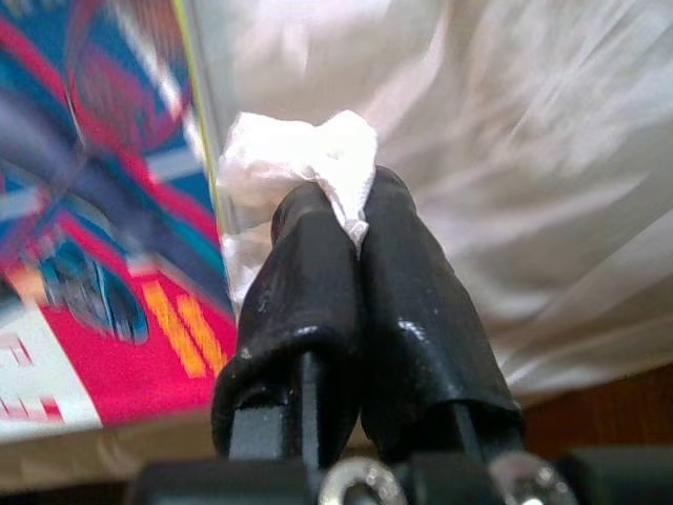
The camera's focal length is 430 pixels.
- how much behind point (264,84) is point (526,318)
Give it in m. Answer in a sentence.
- The depth of point (526,318) exceeds that of point (264,84) by 0.035 m.
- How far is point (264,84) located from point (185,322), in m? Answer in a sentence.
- Going straight from point (264,84) to point (185,322) covers 0.080 m.
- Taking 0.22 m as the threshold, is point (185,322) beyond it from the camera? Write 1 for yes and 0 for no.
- 0
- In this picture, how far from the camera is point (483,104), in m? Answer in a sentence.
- Point (483,104) sits 0.121 m from the camera.
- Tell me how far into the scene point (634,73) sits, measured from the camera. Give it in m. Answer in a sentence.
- Relative to the camera, point (634,73) sits at a depth of 0.114 m.
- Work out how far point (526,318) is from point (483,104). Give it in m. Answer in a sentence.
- The distance from point (526,318) to point (483,104) is 0.076 m.
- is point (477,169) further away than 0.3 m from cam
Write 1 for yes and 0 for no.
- 0
